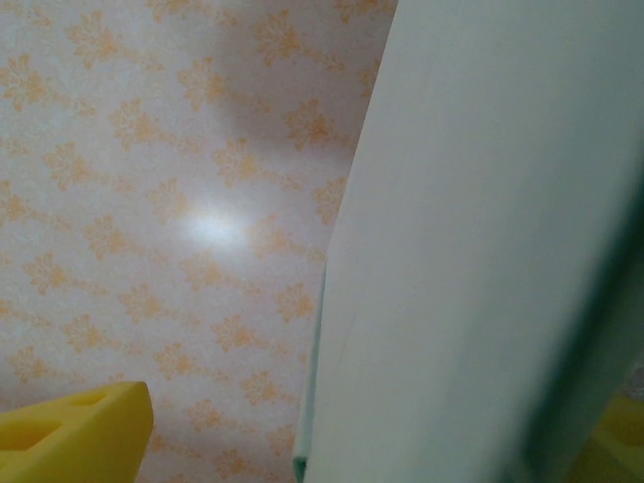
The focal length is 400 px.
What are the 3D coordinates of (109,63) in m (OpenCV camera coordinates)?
(-0.228, -0.196, 0.430)

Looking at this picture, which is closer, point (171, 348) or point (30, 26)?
point (30, 26)

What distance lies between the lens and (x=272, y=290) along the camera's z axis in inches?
20.07

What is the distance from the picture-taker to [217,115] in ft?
1.46

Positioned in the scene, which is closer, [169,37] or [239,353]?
[169,37]

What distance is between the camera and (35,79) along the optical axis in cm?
43.4

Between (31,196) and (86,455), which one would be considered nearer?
(86,455)

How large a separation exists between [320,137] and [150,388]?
1.364ft

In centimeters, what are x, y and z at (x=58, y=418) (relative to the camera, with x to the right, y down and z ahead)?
(-4.7, 3.2, 7.2)

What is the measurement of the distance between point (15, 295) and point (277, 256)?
345 mm

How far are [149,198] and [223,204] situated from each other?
3.51 inches

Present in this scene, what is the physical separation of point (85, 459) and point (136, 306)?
0.49 metres

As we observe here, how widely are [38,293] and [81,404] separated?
53.4 centimetres

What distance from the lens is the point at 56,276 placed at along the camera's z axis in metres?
0.50

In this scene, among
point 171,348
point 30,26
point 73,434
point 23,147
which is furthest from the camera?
point 171,348

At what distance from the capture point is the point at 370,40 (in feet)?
1.40

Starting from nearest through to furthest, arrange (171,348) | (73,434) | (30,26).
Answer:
1. (73,434)
2. (30,26)
3. (171,348)

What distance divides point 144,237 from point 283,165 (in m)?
0.20

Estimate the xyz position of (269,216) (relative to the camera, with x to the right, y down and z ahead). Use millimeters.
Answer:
(-58, -31, 482)

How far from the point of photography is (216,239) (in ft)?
1.60

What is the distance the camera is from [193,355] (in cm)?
53.7

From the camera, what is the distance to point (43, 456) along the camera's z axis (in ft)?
0.20

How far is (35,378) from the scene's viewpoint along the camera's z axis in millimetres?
544
